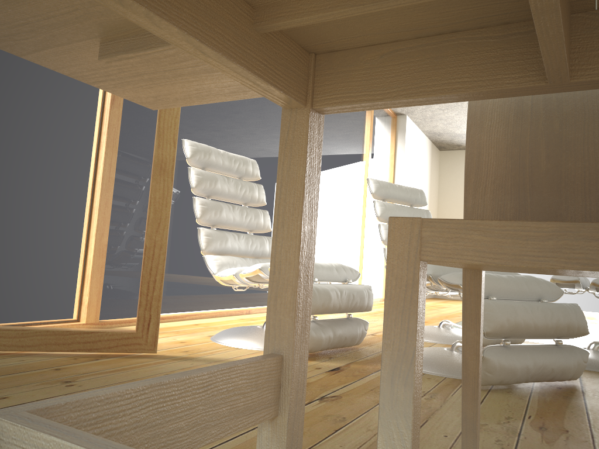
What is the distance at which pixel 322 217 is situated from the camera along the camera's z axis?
4.87 meters

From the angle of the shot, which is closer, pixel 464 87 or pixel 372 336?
pixel 464 87

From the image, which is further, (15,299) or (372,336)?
(372,336)

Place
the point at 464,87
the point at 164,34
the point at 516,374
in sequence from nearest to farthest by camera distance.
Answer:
the point at 164,34
the point at 464,87
the point at 516,374

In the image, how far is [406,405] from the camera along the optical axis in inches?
23.0

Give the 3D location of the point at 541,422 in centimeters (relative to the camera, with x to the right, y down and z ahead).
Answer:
(65, 57, 139)

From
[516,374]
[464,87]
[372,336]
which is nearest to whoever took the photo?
[464,87]

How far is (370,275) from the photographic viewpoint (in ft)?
20.1

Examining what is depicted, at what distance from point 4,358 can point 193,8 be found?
5.16 feet

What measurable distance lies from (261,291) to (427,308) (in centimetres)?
255

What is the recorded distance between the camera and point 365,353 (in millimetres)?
2319

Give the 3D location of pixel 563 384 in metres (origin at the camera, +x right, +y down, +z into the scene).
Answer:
(0.98, 0.65, 1.93)

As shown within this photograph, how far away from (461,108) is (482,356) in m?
5.24

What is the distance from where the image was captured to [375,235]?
6.25 m

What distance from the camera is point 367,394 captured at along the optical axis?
1.56 m

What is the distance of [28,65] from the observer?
186cm

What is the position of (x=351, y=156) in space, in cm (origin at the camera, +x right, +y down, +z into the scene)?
(55, -56, 551)

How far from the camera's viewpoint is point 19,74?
184 cm

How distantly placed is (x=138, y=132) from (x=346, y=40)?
1.35 m

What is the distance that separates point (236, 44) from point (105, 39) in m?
0.30

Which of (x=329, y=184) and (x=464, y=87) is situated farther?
(x=329, y=184)

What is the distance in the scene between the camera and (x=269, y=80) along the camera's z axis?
75 cm

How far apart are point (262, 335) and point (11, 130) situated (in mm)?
1294
